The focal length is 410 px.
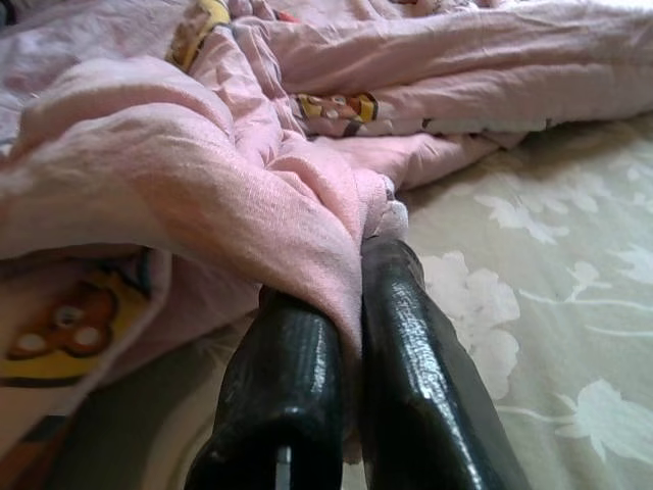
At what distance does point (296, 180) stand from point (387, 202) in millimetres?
39

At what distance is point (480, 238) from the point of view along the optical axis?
0.309 metres

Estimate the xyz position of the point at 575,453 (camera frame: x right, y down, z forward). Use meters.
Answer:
(0.129, 0.108, 0.207)

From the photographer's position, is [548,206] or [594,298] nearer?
[594,298]

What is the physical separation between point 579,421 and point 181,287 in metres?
0.228

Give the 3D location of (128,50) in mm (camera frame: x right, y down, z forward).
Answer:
(-227, -222, 479)

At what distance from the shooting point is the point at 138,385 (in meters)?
0.227

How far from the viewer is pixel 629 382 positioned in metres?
0.232

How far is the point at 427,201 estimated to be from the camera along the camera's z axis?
1.107 ft

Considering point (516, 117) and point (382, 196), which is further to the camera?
point (516, 117)

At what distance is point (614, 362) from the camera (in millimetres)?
241

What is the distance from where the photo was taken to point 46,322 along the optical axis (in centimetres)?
19.2

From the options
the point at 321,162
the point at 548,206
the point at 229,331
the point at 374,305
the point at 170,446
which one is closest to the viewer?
the point at 374,305

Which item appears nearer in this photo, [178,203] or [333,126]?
[178,203]

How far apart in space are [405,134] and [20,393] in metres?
0.309

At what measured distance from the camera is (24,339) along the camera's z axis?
0.608 ft

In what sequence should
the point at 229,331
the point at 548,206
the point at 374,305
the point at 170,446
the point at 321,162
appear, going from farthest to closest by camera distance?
1. the point at 548,206
2. the point at 229,331
3. the point at 170,446
4. the point at 321,162
5. the point at 374,305

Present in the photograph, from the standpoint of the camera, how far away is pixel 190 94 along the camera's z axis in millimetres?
104

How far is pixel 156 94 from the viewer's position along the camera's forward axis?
0.340 feet

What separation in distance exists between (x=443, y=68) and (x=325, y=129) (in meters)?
0.116

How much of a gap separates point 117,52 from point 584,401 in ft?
1.801

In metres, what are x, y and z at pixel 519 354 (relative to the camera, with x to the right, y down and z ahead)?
(0.118, 0.068, 0.244)

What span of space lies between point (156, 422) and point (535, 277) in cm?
25.5
